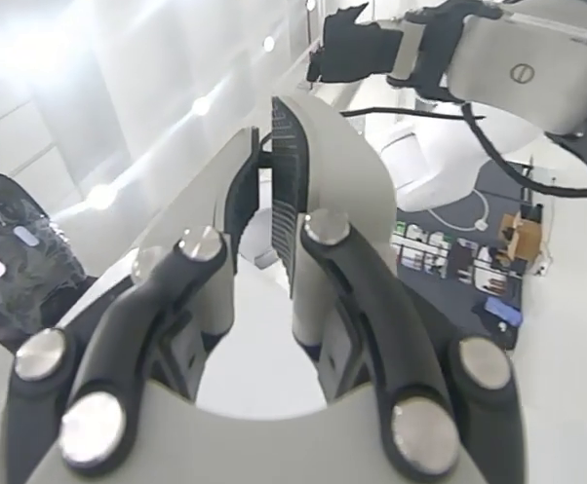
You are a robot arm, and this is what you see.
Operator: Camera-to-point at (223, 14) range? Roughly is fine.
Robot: Roughly 516 centimetres.
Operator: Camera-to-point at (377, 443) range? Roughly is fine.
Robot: Roughly 7 centimetres.
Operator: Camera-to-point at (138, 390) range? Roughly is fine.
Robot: Roughly 8 centimetres.
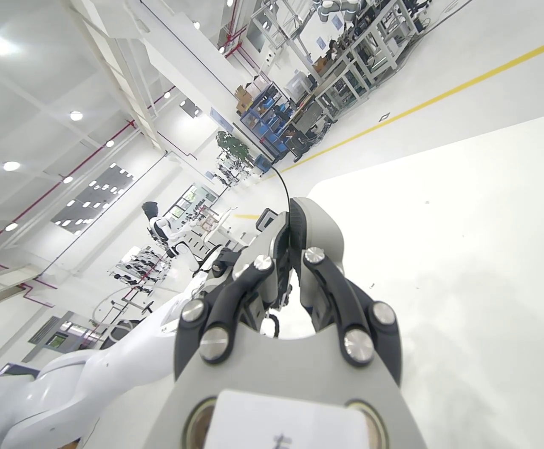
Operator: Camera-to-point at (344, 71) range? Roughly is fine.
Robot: Roughly 336 centimetres.
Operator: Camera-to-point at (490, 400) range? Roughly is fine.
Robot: Roughly 19 centimetres.
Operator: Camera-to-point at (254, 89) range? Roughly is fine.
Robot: Roughly 463 centimetres.
